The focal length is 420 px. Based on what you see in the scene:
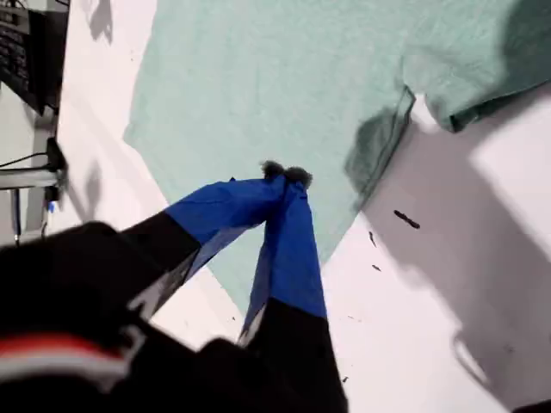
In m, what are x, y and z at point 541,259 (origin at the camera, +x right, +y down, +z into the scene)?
(0.110, 0.021, 0.174)

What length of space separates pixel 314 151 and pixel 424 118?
2.86 inches

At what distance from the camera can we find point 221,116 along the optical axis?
1.012 ft

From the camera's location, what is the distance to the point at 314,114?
25.1 centimetres

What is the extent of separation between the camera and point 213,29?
29.6 centimetres

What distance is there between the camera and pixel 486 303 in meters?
0.194

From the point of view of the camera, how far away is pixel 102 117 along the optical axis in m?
0.460

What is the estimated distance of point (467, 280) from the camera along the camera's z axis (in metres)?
0.199

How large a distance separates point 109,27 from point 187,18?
0.142 meters

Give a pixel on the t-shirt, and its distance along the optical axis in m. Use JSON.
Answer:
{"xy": [258, 77], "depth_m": 0.273}

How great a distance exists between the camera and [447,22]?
186 mm

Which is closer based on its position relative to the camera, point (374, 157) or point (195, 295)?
point (374, 157)

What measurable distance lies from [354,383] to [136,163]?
292 millimetres

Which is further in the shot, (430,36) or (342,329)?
(342,329)

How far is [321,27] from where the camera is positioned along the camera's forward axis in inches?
9.23

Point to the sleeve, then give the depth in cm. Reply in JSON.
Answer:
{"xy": [474, 61], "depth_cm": 17.9}

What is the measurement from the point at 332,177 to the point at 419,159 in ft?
0.189

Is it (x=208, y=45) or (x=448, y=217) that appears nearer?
(x=448, y=217)

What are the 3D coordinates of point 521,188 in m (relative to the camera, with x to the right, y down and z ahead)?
(0.102, -0.008, 0.176)
